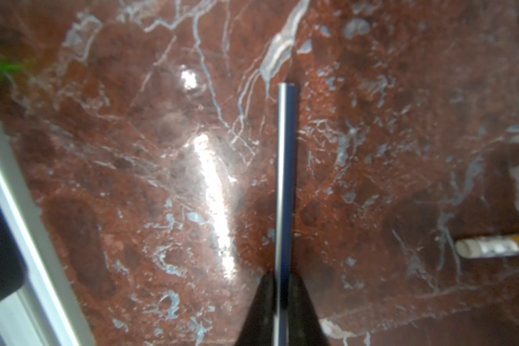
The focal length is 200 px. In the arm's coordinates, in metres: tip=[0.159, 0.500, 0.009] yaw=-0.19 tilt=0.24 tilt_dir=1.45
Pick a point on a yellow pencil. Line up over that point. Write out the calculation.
Yellow pencil: at (509, 245)
Spot straight below the gripper: (281, 281)
Gap right in the image: about 0.094 m
Gap up in the image: about 0.023 m
Image right, in the arm's axes = (cos(yaw), sin(yaw)) = (cos(-0.19), sin(-0.19)) = (0.982, -0.189)
Image up, in the arm's axes = (-sin(yaw), cos(yaw)) = (0.189, 0.982)
Move = gap right * image right + gap up * image up = 0.094 * (0.982, -0.189) + 0.023 * (0.189, 0.982) = (0.097, 0.005) m
New position = tip + move = (0.159, 0.500) + (0.097, 0.005) = (0.256, 0.505) m
Distance to move = sqrt(0.097^2 + 0.005^2) = 0.097 m
Already lined up (within 0.02 m)? 0.097 >= 0.02, so no
